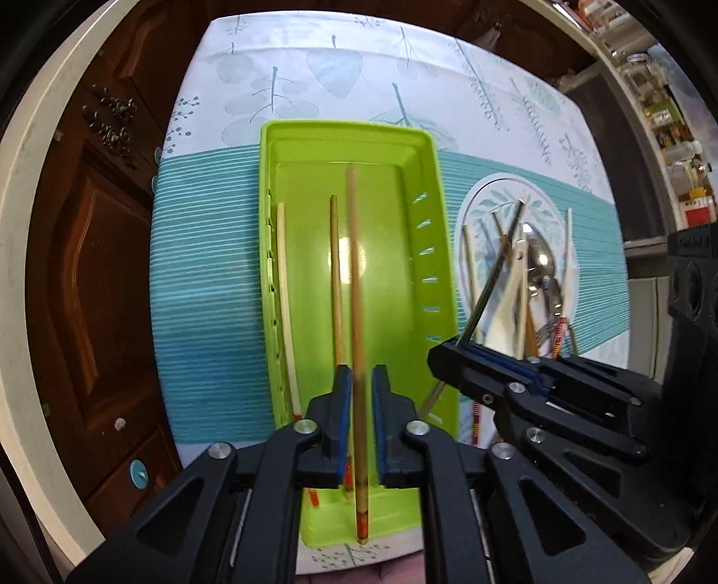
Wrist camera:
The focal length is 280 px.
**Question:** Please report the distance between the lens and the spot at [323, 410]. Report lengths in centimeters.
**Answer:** The spot at [323, 410] sits about 9.1 centimeters away.

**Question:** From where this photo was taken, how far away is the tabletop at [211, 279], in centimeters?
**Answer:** Roughly 17.6 centimeters from the viewpoint.

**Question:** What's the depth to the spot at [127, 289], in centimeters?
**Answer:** Roughly 26.8 centimeters from the viewpoint.

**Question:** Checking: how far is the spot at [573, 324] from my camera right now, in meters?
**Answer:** It's 0.264 meters away.

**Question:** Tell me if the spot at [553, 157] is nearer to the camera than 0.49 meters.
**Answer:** yes

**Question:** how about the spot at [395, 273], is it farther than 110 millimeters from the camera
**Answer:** yes

